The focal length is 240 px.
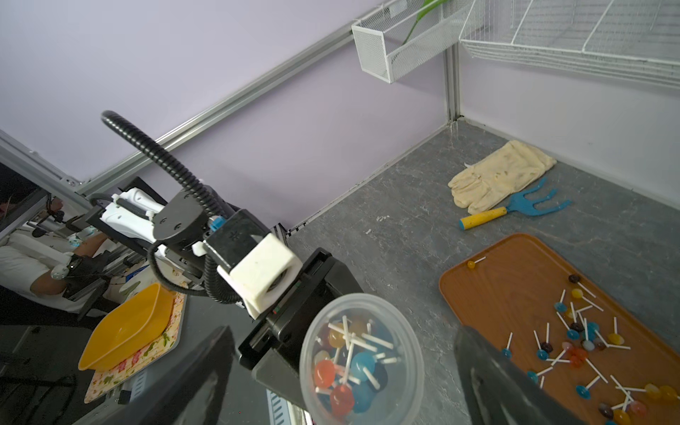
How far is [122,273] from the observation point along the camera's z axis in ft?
3.359

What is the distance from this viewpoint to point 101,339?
713mm

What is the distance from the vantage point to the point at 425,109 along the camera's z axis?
0.806 metres

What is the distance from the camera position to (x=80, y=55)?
1.461ft

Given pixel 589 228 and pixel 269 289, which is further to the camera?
pixel 589 228

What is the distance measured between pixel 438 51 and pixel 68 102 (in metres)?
0.785

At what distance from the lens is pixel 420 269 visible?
54.4 centimetres

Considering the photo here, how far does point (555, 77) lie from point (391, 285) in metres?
0.564

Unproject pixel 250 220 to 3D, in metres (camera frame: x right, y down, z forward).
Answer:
(-0.055, 0.008, 0.144)

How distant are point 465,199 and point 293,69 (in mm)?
520

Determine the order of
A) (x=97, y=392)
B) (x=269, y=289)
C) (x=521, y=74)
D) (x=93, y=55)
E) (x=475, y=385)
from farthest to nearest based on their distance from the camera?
(x=97, y=392) → (x=521, y=74) → (x=93, y=55) → (x=269, y=289) → (x=475, y=385)

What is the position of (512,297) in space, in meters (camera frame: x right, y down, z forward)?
(0.317, 0.157, 0.443)

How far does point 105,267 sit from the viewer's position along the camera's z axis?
101.3 cm

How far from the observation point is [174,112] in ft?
1.783

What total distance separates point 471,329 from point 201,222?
0.194 m

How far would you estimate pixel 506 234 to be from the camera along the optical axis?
52.1cm

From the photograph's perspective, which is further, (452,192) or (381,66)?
(452,192)
